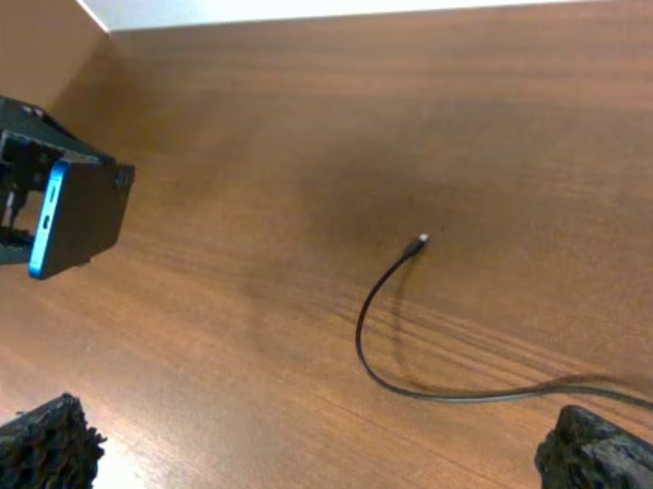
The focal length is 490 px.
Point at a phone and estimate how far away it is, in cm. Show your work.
Location: (89, 186)
Opposite edges: (71, 266), (94, 163)
Size in the image = sqrt((94 - 71)^2 + (266 - 163)^2) = 106 px
True size ≈ 7.1 cm
Distance = focal length * true size / size in the image = 490 * 7.1 / 106 = 32.8 cm
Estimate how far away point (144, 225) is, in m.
0.635
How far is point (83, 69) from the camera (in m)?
0.958
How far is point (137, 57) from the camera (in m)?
0.884
